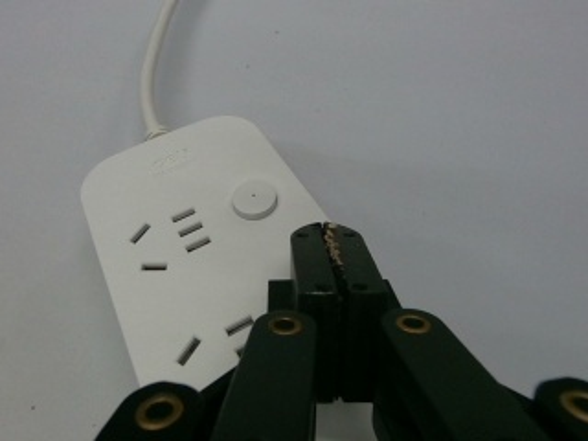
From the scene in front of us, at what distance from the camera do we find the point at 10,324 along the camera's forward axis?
0.14 metres

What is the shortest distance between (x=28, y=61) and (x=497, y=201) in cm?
25.9

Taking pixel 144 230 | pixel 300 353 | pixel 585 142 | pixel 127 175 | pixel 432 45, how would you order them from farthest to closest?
pixel 432 45 > pixel 585 142 > pixel 127 175 > pixel 144 230 > pixel 300 353

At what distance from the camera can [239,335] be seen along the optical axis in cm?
8.3

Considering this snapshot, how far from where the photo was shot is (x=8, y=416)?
0.12 metres

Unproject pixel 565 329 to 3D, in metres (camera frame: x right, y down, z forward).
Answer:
(0.089, 0.036, 0.132)

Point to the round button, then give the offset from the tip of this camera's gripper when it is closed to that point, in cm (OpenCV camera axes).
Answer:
(254,199), offset (-1.7, -1.2, -0.6)

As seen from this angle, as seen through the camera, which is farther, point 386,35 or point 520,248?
point 386,35

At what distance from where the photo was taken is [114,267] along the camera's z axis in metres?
0.09

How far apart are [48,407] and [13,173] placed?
11.0cm

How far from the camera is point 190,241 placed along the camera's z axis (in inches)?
4.66

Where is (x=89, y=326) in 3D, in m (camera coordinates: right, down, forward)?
(-0.071, 0.037, 0.137)

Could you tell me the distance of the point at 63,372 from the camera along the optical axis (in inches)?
5.05

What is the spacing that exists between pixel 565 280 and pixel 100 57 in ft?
0.82

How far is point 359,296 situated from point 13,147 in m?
0.19

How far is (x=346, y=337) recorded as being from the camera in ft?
0.25

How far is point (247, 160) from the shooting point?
0.14 metres

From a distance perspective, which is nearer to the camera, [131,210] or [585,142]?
[131,210]
